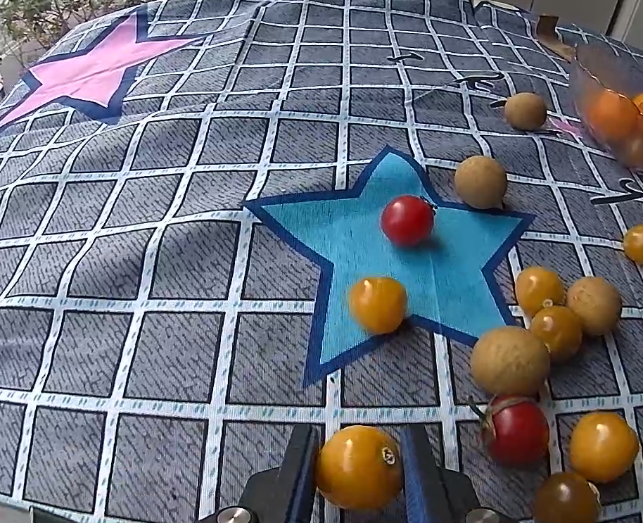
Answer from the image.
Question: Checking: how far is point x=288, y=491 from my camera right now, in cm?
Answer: 8.3

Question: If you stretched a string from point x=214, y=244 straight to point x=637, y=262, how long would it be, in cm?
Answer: 20.6

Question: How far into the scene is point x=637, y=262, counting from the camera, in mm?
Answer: 182

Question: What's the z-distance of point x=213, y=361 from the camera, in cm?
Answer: 14.8

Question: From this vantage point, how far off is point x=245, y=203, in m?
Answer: 0.191

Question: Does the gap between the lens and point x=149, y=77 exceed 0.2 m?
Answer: Yes

